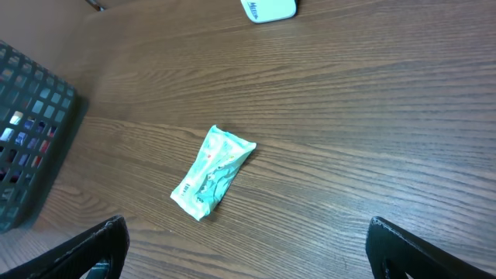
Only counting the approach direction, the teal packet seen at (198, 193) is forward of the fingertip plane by 0.193m.
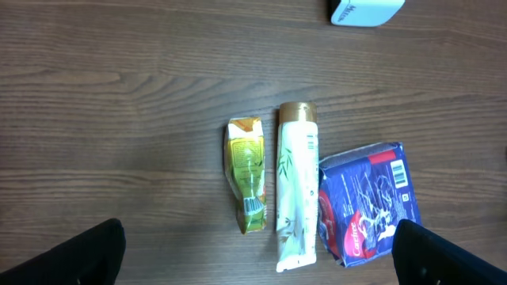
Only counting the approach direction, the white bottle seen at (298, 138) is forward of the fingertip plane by 0.208m.
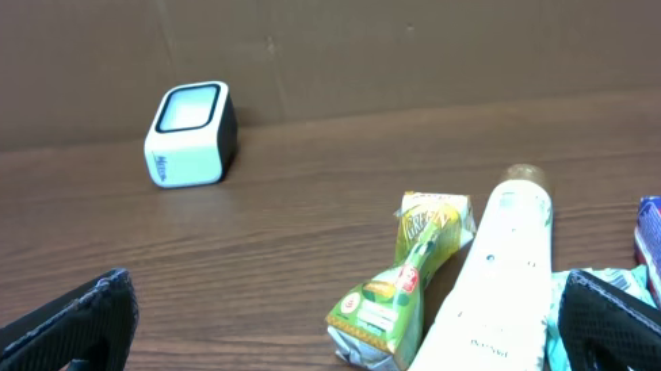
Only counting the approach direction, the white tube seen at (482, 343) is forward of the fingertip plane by 0.107m.
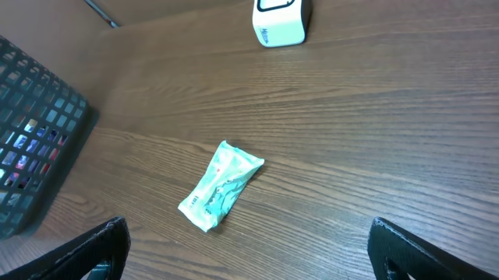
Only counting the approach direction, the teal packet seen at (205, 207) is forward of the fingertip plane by 0.204m.
